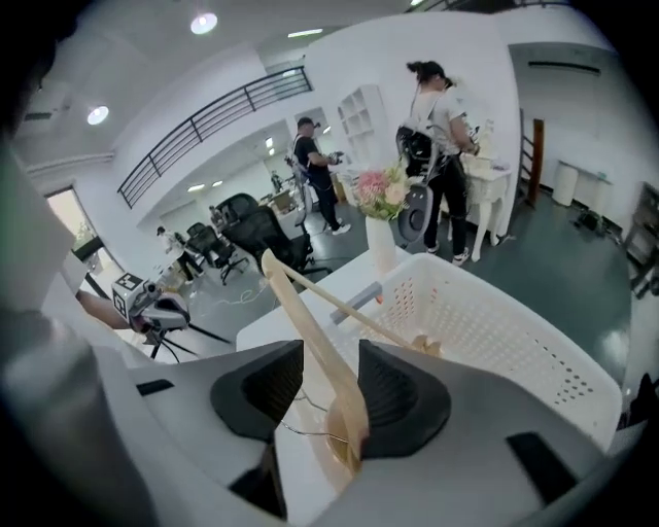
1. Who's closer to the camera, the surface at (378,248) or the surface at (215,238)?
the surface at (378,248)
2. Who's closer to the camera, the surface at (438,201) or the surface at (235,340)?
the surface at (438,201)
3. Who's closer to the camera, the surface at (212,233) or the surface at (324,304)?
the surface at (324,304)
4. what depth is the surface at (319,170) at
1.8 m
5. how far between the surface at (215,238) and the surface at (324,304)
2.5 m
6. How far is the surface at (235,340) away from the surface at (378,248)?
1.8 m
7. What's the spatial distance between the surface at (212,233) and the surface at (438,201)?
2.9 m
